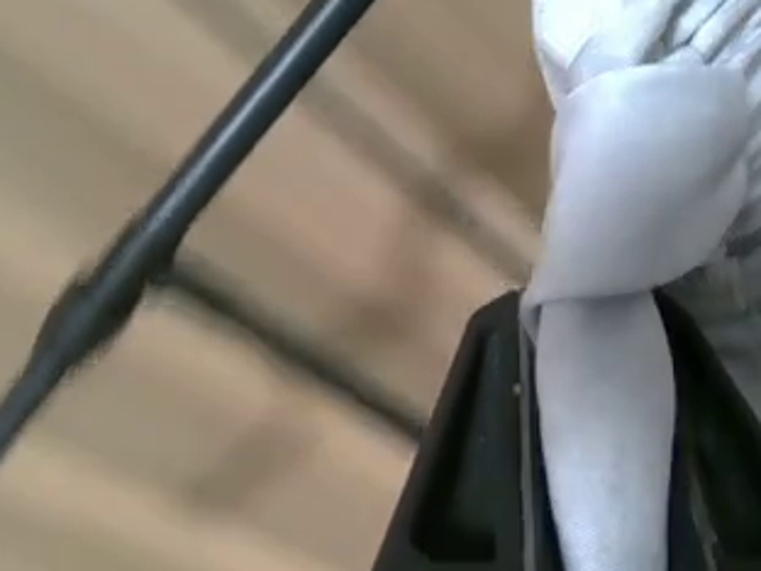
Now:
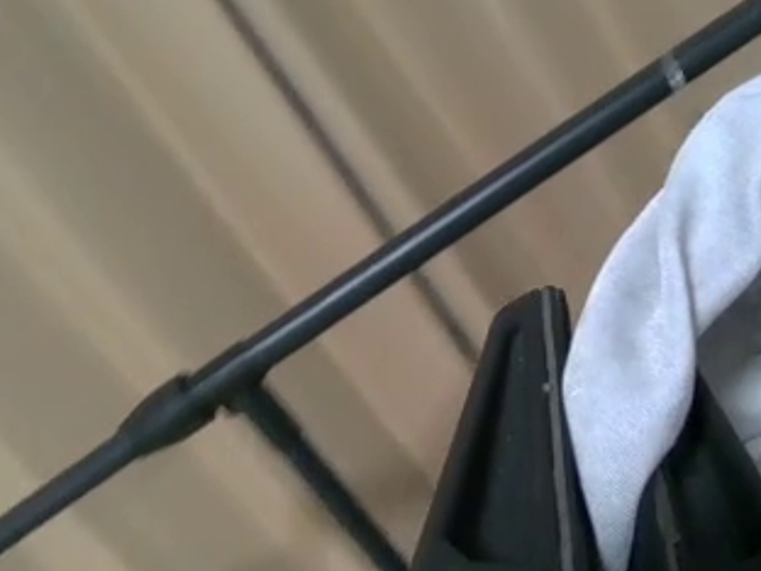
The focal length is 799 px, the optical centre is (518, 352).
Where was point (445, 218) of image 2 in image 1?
[324, 6]
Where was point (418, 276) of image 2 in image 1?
[315, 91]
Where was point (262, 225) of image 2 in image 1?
[119, 76]
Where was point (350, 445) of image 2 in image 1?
[299, 295]
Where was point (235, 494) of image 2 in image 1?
[197, 376]
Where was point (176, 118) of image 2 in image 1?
out of view
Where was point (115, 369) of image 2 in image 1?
[17, 282]
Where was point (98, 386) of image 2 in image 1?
[6, 305]
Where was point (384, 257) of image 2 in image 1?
[266, 74]
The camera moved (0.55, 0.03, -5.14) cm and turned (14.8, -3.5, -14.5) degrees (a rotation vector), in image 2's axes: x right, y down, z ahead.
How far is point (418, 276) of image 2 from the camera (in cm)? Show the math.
In image 1: (315, 91)
Lens distortion: small
Without the rotation = (315, 91) rotated by (-14.8, 3.5, 14.5) degrees = (417, 273)
Disparity in y = 273 - 276 = -3 px, too small to triangulate
Depth by eye ~ 72.3 cm
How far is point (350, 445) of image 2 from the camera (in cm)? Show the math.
In image 1: (299, 295)
Lens distortion: small
Without the rotation = (299, 295) rotated by (-14.8, 3.5, 14.5) degrees = (344, 453)
Disparity in y = 453 - 445 = 8 px, too small to triangulate
Depth by eye ~ 78.7 cm
